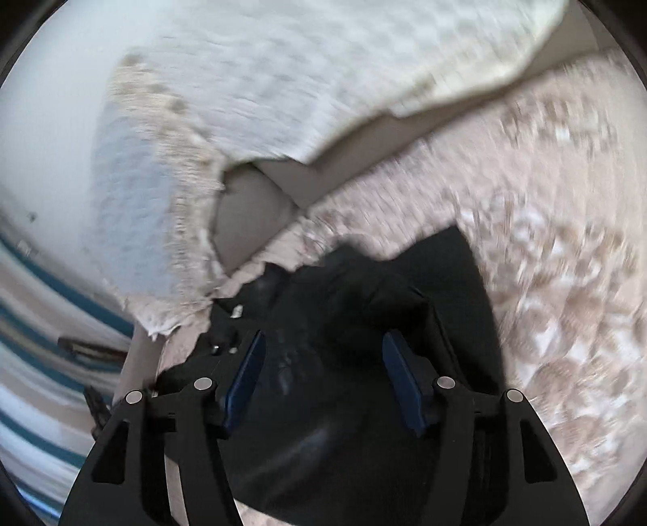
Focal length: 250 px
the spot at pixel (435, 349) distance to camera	13.7 cm
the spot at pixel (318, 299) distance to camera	25.2 cm
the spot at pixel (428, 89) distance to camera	18.9 cm
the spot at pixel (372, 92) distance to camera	20.9 cm
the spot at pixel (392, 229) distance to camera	24.8 cm
